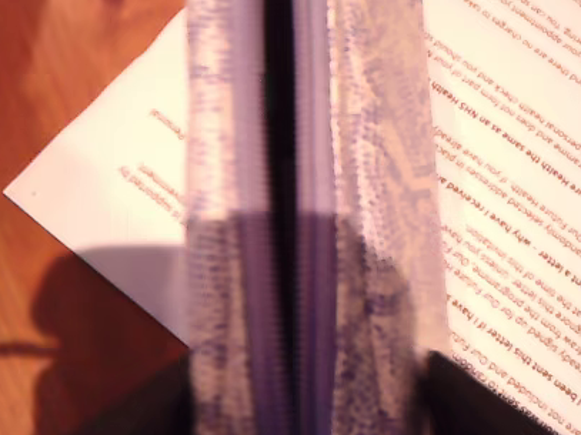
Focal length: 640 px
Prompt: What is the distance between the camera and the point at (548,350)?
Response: Roughly 0.194 meters.

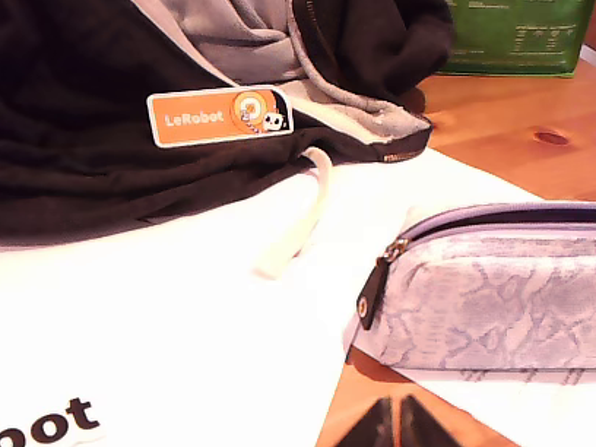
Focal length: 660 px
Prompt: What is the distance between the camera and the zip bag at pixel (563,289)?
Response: Roughly 0.293 meters.

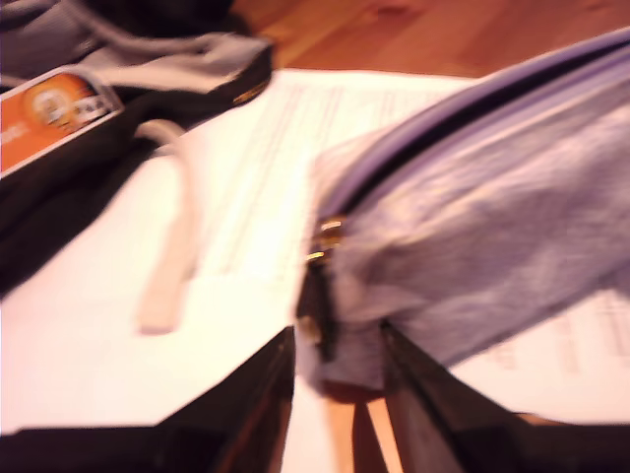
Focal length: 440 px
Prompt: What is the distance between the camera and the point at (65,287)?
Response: Roughly 0.194 meters.

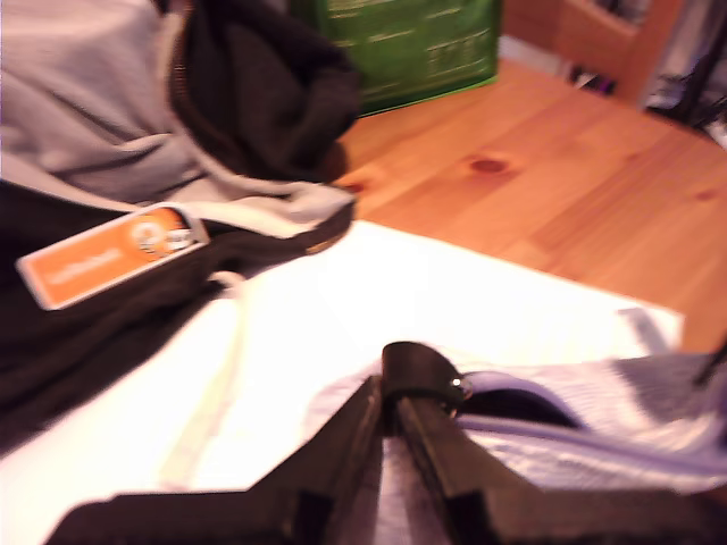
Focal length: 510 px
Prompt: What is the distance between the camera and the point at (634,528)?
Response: Roughly 0.052 meters.

